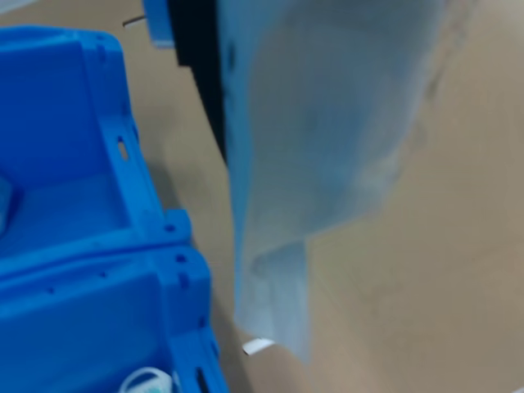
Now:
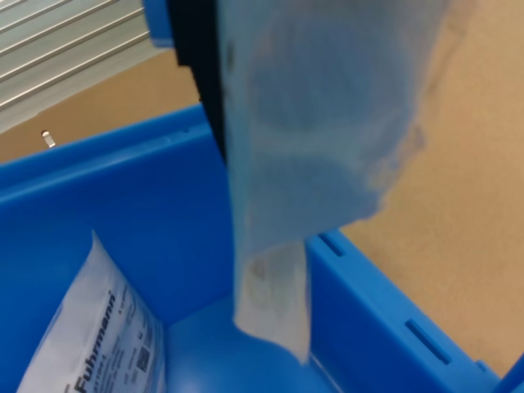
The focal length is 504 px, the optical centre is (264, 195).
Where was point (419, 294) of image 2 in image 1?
[213, 208]
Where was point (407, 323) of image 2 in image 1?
[143, 213]
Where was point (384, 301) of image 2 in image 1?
[137, 196]
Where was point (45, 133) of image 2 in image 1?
hidden
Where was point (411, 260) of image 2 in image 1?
[221, 184]
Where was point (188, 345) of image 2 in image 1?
[34, 207]
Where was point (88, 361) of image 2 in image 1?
out of view
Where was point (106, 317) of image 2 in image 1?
out of view
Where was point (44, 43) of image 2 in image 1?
out of view
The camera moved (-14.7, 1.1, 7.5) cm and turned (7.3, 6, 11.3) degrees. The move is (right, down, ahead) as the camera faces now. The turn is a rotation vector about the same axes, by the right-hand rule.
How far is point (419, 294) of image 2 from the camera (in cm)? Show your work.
Same point in image 1: (213, 208)
Lens distortion: small
With the camera's turn undone = (213, 208) rotated by (-7.3, -6, -11.3) degrees = (168, 289)
Disparity in x = 168 - 419 = -251 px
Pixels from centre = 168 - 264 = -96 px
Depth = (focal length * move right - pixels from centre * move ahead) / disparity = (504 * (-14.7) - (-96) * 7.5) / (-251) = (-7408.8 - (-720)) / (-251) = -6688.8 / (-251) = 26.6 cm
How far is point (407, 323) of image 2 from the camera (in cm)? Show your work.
Same point in image 1: (143, 213)
Lens distortion: small
With the camera's turn undone = (143, 213) rotated by (-7.3, -6, -11.3) degrees = (96, 309)
Disparity in x = 96 - 407 = -311 px
Pixels from centre = 96 - 264 = -168 px
Depth = (focal length * move right - pixels from centre * move ahead) / disparity = (504 * (-14.7) - (-168) * 7.5) / (-311) = (-7408.8 - (-1260)) / (-311) = -6148.8 / (-311) = 19.8 cm
